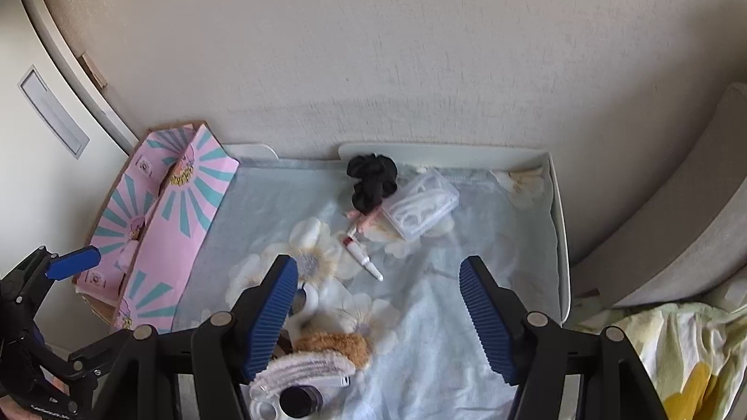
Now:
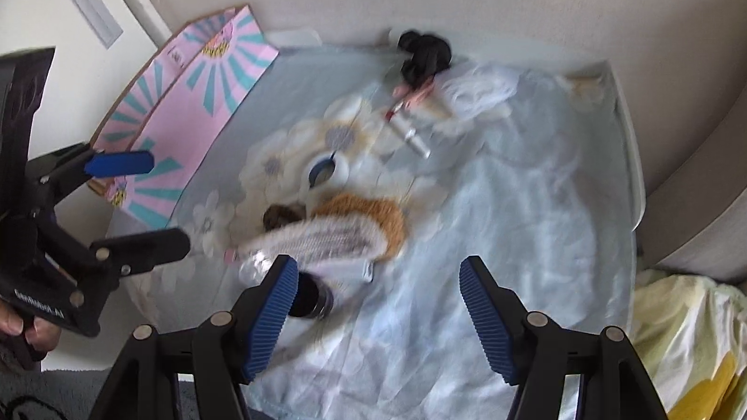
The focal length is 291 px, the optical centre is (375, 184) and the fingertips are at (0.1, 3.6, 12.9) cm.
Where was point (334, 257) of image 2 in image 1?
[318, 376]
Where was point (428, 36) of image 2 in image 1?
[374, 160]
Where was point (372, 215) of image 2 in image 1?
[341, 351]
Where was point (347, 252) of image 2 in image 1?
[326, 373]
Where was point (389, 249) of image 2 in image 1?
[358, 369]
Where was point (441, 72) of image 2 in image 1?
[388, 196]
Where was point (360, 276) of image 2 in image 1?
[339, 384]
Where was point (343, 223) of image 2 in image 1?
[320, 357]
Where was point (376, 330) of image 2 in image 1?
[357, 419]
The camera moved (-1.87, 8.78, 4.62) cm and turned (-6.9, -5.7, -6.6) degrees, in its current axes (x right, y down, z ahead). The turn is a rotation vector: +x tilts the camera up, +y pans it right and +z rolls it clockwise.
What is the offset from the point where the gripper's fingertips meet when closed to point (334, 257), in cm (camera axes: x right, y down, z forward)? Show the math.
Same point in image 1: (318, 376)
Lens distortion: too large to triangulate
Estimated depth ≈ 19.2 cm
Right of the camera = (x − centre x) × depth ÷ focal length = (334 − 375) × 19.2 ÷ 291 = -2.7 cm
Down from the camera = (y − centre y) × depth ÷ focal length = (257 − 184) × 19.2 ÷ 291 = 4.8 cm
Offset = (right, down, depth) − fingertips = (-2.7, 4.8, 19.2) − (0.1, 3.6, 12.9) = (-2.8, 1.2, 6.3) cm
Between the fingers? no
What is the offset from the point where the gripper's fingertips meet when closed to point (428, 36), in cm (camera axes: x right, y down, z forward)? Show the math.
Same point in image 1: (374, 160)
Lens distortion: too large to triangulate
Estimated depth ≈ 26.3 cm
Right of the camera ≈ 5.3 cm
Down from the camera ≈ -14.9 cm
Offset = (right, down, depth) − fingertips = (5.3, -14.9, 26.3) − (0.1, 3.6, 12.9) = (5.2, -18.5, 13.4) cm
Between the fingers? no
